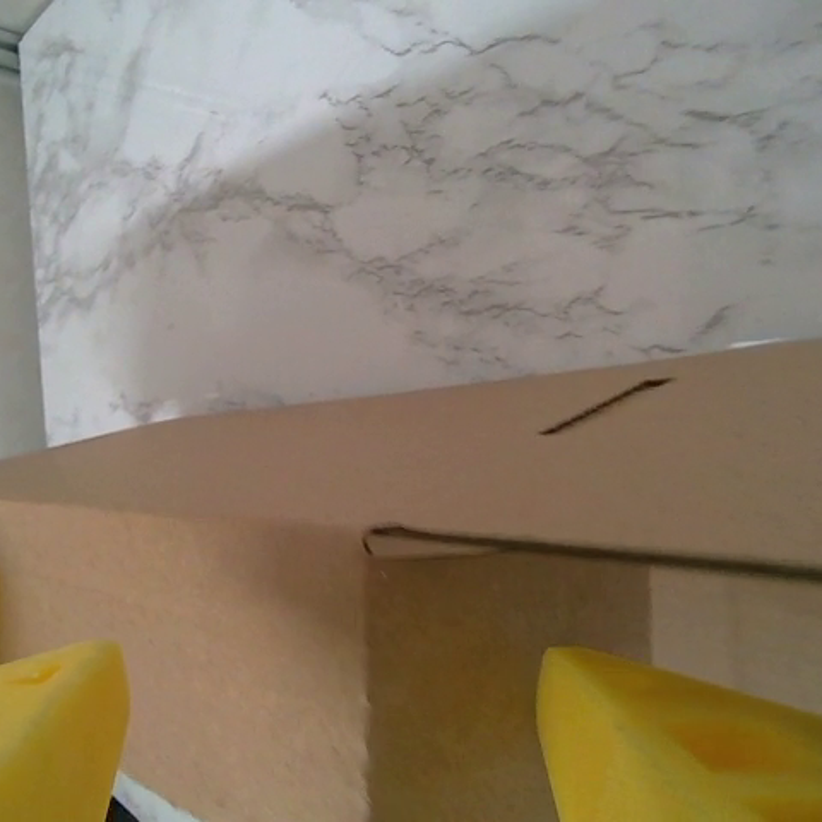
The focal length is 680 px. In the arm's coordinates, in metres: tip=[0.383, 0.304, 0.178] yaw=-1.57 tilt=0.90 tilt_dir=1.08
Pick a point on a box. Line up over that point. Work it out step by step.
Box: at (334, 586)
Where the gripper would land: (332, 676)
Offset right in the image: about 0.002 m
Offset up in the image: about 0.014 m
Image right, in the arm's axes = (cos(yaw), sin(yaw)) = (cos(-1.57), sin(-1.57)) = (0.001, -1.000)
Image up, in the arm's axes = (-sin(yaw), cos(yaw)) = (1.000, 0.001)
Move = offset right * image right + offset up * image up = 0.002 * (0.001, -1.000) + 0.014 * (1.000, 0.001) = (0.014, -0.002) m
Target = tip + move = (0.383, 0.304) + (0.014, -0.002) = (0.397, 0.302) m
Length of the move = sqrt(0.014^2 + (-0.002)^2) = 0.014 m
Already lined up (within 0.02 m)? 0.014 < 0.02, so yes
